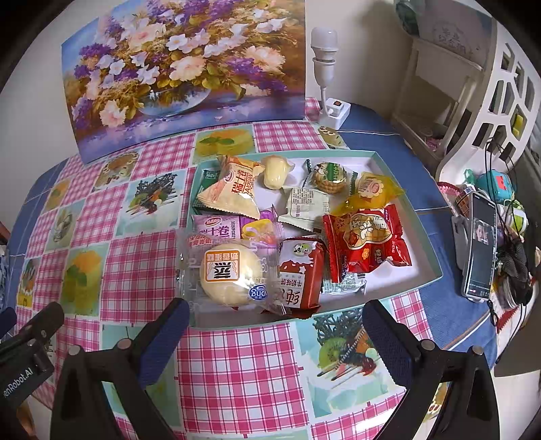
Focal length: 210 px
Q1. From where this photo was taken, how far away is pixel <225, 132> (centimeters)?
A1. 37.6 cm

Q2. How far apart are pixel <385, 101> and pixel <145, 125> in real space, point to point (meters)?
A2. 0.660 m

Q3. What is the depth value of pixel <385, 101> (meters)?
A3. 0.461 m

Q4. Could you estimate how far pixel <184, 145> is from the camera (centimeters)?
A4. 35.8 cm

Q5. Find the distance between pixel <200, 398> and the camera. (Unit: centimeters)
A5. 15.1 cm

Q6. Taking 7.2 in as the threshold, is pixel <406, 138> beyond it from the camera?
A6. yep

